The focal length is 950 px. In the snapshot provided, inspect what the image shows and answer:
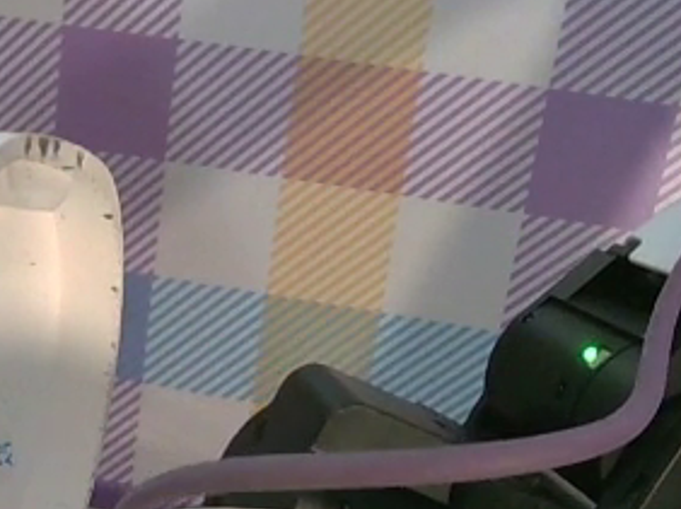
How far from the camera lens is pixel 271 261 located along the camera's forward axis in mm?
718

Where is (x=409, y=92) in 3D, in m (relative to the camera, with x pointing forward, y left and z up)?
(0.692, -0.047, 0.113)

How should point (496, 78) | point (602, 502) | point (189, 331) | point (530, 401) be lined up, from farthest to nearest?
point (189, 331)
point (496, 78)
point (530, 401)
point (602, 502)

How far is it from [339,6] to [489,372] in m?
0.422

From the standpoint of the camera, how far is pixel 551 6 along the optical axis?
676 millimetres

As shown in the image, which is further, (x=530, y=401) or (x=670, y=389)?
(x=530, y=401)

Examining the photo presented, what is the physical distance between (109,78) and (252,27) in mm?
113

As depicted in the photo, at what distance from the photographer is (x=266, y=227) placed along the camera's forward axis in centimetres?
71.4

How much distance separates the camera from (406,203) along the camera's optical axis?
2.308 ft

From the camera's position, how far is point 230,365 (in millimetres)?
732

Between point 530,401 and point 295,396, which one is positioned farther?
point 530,401

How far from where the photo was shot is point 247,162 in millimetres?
708

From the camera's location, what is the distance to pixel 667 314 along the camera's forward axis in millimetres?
279

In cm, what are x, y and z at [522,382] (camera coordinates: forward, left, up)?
(30.7, -5.8, -4.1)

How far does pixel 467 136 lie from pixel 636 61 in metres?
0.122

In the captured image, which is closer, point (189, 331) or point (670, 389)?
point (670, 389)

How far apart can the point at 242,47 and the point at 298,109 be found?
60mm

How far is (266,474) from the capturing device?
23.8 cm

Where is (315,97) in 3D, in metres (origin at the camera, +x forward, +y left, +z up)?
(0.697, 0.019, 0.112)

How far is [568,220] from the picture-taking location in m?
0.697

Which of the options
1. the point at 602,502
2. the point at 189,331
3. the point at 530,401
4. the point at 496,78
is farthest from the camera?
the point at 189,331

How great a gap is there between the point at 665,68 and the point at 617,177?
0.255 feet

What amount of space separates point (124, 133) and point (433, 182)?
0.232 meters
